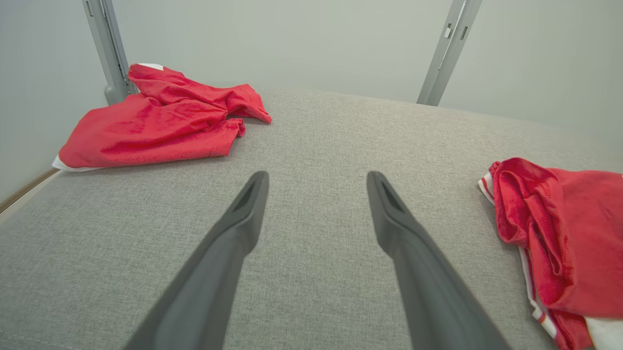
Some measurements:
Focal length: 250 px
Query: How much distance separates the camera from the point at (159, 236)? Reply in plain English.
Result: The depth of the point at (159, 236) is 204mm.
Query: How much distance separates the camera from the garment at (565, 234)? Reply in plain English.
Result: The depth of the garment at (565, 234) is 196mm.
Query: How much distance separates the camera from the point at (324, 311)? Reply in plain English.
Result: The depth of the point at (324, 311) is 183mm.
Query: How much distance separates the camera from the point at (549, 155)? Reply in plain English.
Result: The depth of the point at (549, 155) is 368mm.
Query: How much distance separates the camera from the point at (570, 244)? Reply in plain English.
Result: The depth of the point at (570, 244) is 192mm.
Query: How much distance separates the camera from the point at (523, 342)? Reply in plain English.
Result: The depth of the point at (523, 342) is 182mm.
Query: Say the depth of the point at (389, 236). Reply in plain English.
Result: The range from the camera to the point at (389, 236) is 82mm.
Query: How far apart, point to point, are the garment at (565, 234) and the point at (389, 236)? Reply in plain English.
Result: distance from the garment at (565, 234) to the point at (389, 236) is roughly 216mm
